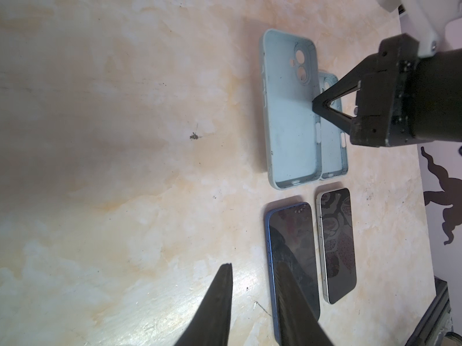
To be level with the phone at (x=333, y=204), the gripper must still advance 170 millimetres.
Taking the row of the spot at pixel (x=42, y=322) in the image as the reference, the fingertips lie above it.
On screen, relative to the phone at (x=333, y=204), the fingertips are lower.
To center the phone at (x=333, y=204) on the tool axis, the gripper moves 121 millimetres right and 90 millimetres down.
